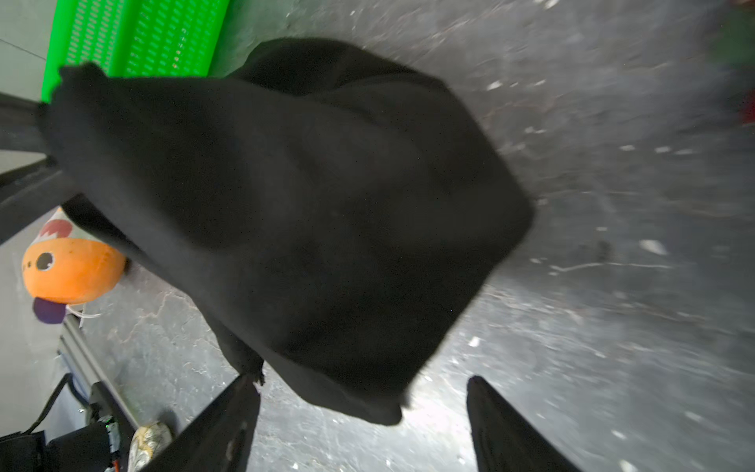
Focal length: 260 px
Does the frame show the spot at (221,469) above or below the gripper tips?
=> Below.
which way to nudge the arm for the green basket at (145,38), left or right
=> Left.
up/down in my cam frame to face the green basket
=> Up.
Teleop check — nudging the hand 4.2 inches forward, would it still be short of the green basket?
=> Yes.
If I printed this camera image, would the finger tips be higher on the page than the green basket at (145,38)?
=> No.
